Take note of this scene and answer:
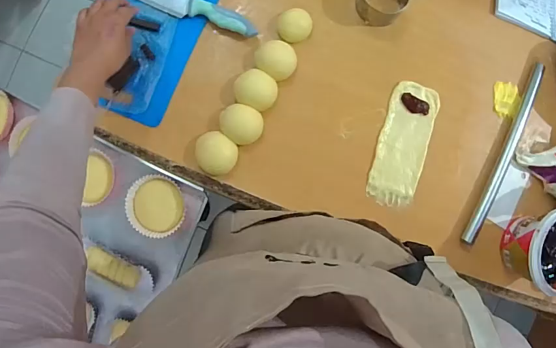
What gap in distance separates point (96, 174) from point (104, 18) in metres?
0.238

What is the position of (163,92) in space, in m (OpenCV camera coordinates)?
(-0.175, -0.120, 0.582)

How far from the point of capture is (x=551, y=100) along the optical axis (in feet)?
1.980

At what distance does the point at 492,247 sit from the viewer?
594mm

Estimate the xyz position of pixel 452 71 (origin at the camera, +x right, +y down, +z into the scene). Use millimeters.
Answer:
(288, -169, 609)

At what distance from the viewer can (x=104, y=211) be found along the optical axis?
0.613 meters

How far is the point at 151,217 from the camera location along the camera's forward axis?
58.6 cm

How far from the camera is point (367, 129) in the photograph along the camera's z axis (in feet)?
1.972

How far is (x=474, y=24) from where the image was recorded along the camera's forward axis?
61.3 cm

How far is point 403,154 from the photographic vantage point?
599 mm

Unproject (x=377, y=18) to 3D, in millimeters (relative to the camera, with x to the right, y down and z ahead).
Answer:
(157, -251, 601)

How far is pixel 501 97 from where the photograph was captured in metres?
0.603

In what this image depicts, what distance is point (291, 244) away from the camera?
15.11 inches
